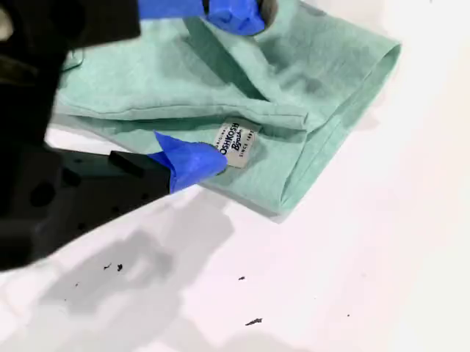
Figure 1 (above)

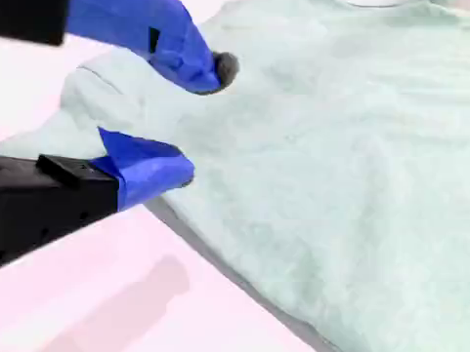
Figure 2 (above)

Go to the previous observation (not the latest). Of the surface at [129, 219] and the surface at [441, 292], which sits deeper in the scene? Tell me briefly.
The surface at [129, 219], I'd say.
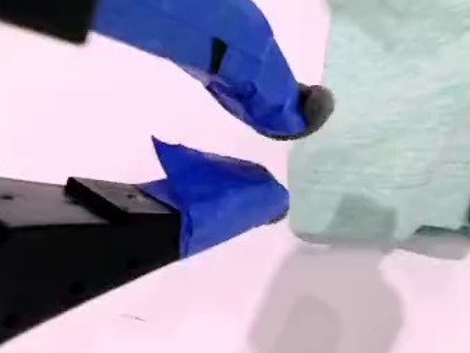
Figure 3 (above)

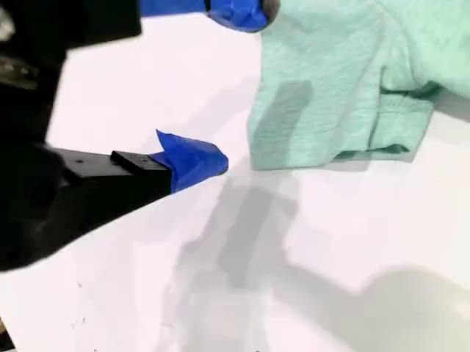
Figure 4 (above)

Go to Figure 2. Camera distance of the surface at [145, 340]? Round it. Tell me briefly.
I'd estimate 9 centimetres.
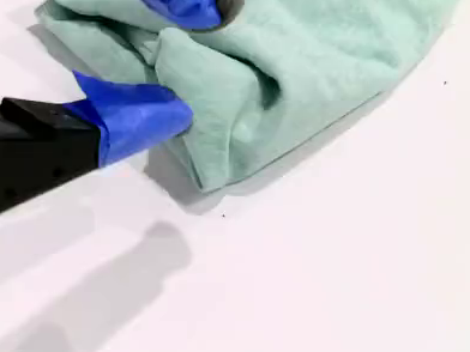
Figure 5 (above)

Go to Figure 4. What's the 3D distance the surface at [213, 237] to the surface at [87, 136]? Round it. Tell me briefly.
I'd say 12 centimetres.
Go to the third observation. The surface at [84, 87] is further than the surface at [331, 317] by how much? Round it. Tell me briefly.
Depth difference is 9 centimetres.
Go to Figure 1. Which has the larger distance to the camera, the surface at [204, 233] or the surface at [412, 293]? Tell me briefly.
My answer is the surface at [204, 233].
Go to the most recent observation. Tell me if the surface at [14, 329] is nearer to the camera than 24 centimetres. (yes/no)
yes
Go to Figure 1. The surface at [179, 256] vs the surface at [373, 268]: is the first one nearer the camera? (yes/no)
no
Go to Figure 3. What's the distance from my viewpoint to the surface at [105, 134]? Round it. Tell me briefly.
Roughly 19 centimetres.
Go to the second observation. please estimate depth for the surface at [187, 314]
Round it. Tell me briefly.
Roughly 10 centimetres from the viewpoint.
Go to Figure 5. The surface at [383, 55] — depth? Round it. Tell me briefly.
It's 12 centimetres away.
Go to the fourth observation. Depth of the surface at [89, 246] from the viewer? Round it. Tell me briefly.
Roughly 17 centimetres from the viewpoint.
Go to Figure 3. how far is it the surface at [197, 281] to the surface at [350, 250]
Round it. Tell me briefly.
Around 5 centimetres.
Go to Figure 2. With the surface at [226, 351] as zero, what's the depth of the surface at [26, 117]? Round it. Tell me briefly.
Around 8 centimetres, I think.
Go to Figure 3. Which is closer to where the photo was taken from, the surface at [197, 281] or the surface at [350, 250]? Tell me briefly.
I'd say the surface at [350, 250].
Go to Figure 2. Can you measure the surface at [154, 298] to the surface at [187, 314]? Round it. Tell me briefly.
They're about 1 centimetre apart.
